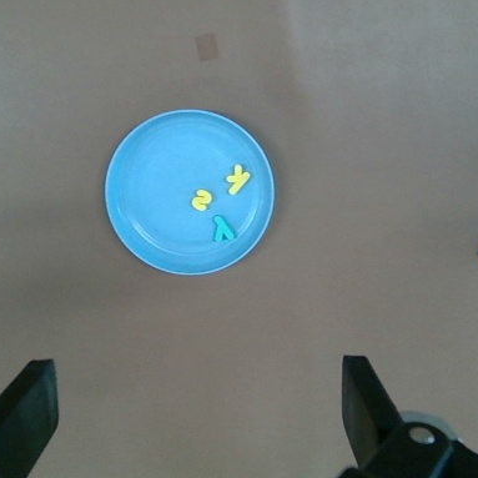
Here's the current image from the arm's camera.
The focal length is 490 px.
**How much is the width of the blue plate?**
Looks like 20.0 cm.

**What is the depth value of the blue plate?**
About 58.6 cm from the camera.

